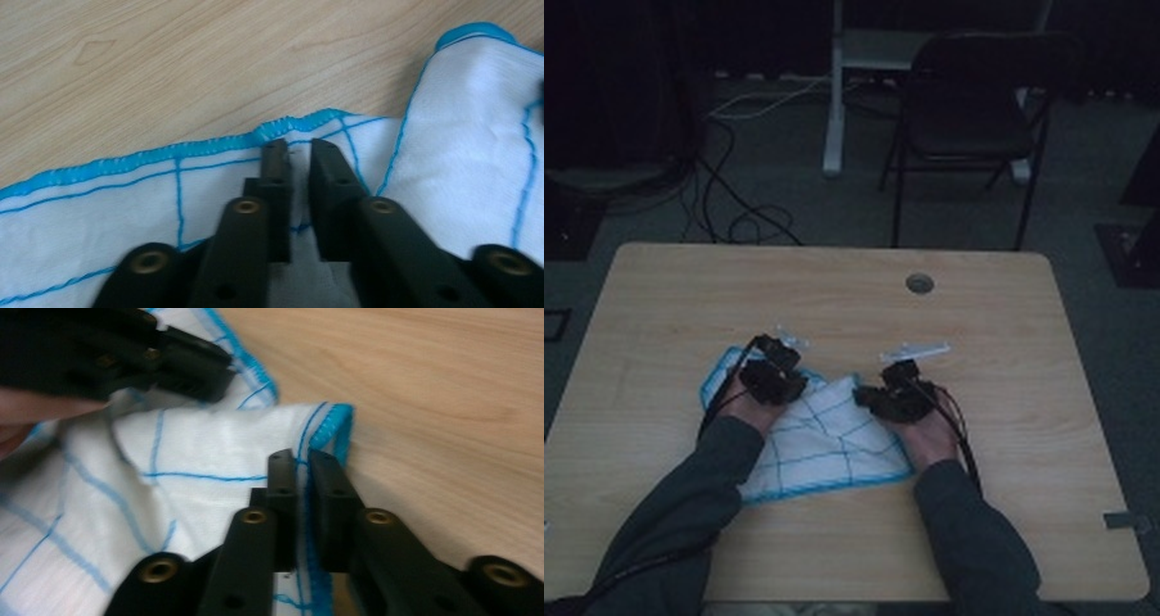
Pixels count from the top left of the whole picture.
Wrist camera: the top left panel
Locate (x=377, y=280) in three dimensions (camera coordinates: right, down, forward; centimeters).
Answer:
(2.2, 2.6, 5.8)

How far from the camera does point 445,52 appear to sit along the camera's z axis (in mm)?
96

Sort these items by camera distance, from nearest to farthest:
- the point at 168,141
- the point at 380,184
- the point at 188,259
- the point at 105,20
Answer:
the point at 188,259 < the point at 380,184 < the point at 168,141 < the point at 105,20

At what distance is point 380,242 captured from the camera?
0.06 meters

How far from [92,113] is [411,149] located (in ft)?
0.43

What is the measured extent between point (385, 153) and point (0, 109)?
165 millimetres

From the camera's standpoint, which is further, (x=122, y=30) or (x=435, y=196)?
(x=122, y=30)

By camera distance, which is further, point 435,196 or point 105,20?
point 105,20

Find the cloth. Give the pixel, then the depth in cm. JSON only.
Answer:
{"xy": [129, 192], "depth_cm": 9.6}

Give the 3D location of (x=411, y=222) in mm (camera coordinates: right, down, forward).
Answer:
(31, 15, 62)

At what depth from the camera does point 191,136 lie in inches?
4.69

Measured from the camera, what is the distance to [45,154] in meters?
0.12

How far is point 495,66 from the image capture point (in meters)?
0.09

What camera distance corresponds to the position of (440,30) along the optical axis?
0.14 m

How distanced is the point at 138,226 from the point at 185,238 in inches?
0.65

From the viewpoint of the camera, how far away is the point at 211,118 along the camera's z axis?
0.12 meters

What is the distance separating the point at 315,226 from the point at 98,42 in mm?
136

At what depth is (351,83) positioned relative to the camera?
0.13 m
